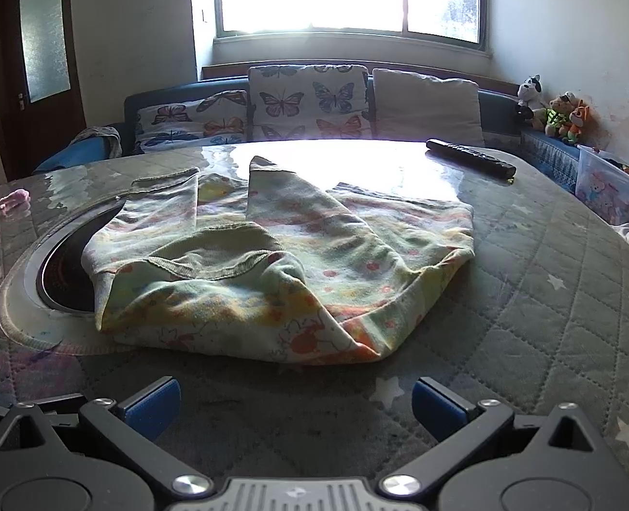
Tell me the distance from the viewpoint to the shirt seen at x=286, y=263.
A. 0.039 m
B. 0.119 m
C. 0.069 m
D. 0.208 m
D.
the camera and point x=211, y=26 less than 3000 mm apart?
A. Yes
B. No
A.
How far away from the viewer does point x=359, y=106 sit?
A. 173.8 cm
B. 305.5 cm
A.
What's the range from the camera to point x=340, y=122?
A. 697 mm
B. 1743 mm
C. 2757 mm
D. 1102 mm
B.
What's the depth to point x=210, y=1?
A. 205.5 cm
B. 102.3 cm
A.
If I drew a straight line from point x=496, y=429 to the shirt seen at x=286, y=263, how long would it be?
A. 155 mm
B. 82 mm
A.
